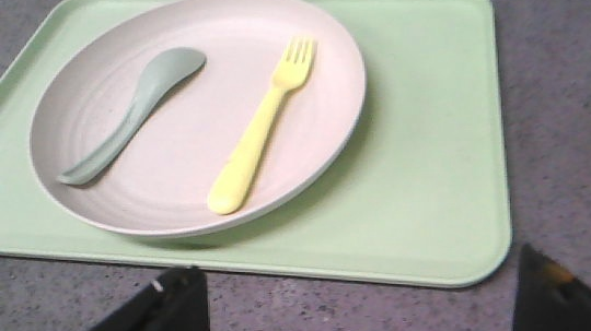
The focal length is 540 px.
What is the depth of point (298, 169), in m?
0.348
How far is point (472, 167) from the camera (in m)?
0.334
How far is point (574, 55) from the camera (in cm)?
39.1
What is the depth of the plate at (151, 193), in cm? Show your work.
True size ≈ 21.7 cm
Edge pixels: (32, 161), (363, 69)
Size in pixels = √((363 − 32)² + (161 − 69)²) = 344 px
Depth = focal length × true size / size in pixels = 540 × 21.7 / 344 = 34.1 cm
